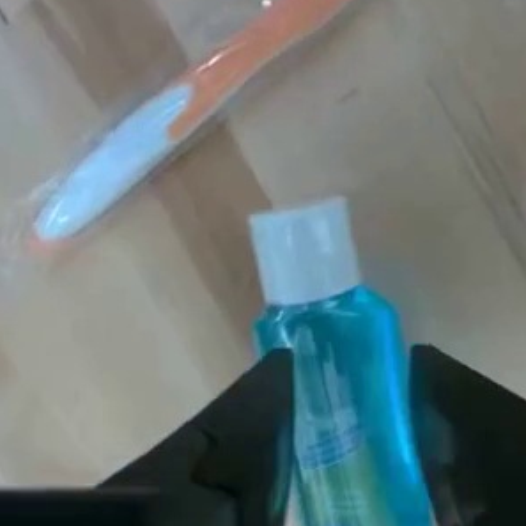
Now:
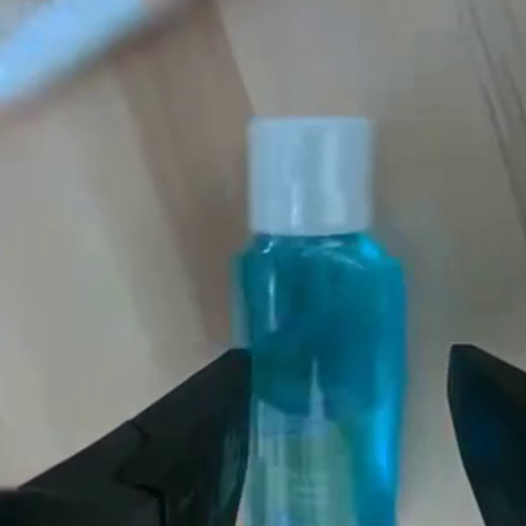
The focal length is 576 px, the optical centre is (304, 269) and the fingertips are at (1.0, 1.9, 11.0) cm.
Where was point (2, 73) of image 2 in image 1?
[64, 213]
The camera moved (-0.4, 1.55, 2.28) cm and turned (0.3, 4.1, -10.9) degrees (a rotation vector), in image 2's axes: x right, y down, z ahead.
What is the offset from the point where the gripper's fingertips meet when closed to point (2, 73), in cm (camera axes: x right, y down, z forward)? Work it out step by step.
Same point in image 1: (64, 213)
Lens distortion: small
With the camera's turn undone = (64, 213) rotated by (-0.3, -4.1, 10.9) degrees = (30, 164)
Disparity in y = 164 − 73 = 91 px
Pixels from centre = 164 − 269 = -105 px
Depth = (focal length × move down − pixels from centre × move ahead) ÷ disparity = (576 × 1.55 − (-105) × 2.28) ÷ 91 = (892.8 − (-239.4)) ÷ 91 = 1132.2 ÷ 91 = 12.4 cm
Right of the camera = (x − centre x) × depth ÷ focal length = (2 − 304) × 12.4 ÷ 576 = -6.5 cm
Down from the camera = (y − centre y) × depth ÷ focal length = (73 − 269) × 12.4 ÷ 576 = -4.2 cm
From the fingertips = (right, down, depth) − fingertips = (-6.5, -4.2, 12.4) − (1.0, 1.9, 11.0) = (-7.5, -6.1, 1.4) cm
Would the fingertips close on that exact spot? no
